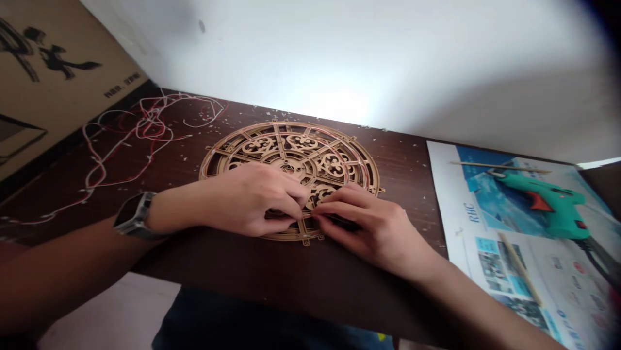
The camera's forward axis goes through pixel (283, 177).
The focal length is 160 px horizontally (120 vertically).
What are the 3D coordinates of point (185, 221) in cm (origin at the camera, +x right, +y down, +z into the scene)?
(-9.0, 5.4, 14.4)

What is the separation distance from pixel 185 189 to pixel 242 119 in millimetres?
230

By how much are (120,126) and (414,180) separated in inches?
20.77

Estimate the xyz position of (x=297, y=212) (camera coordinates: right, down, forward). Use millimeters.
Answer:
(15, 50, 168)

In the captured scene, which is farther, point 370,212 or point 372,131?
point 372,131

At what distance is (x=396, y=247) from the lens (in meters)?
0.14

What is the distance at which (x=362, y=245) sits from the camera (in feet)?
0.54

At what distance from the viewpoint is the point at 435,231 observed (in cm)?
22.8

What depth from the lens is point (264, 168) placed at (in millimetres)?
150

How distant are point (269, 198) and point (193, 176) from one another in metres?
0.17

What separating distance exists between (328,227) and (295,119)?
0.894 ft

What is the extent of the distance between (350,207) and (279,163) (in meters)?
0.14

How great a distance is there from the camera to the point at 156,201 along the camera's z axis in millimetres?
151

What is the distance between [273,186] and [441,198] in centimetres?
29.2

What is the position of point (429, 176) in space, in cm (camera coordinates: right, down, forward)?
(25.5, -0.1, 27.4)

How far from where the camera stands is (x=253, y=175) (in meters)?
0.14

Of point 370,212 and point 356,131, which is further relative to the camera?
point 356,131

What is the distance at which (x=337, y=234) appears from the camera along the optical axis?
176 millimetres

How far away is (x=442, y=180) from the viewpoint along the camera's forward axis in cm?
27.1

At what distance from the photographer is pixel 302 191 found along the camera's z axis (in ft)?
0.57
